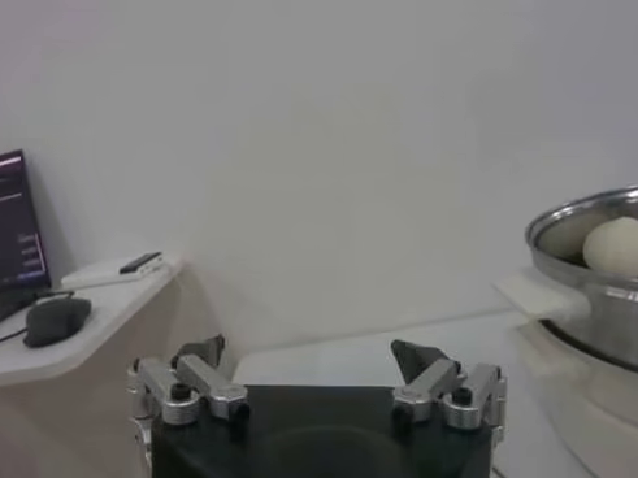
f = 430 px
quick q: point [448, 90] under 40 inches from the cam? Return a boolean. True
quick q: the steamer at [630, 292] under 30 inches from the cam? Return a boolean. True
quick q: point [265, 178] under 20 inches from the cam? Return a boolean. False
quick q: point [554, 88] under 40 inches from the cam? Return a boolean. True
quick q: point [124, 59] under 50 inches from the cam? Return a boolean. True
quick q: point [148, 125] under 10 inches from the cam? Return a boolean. False
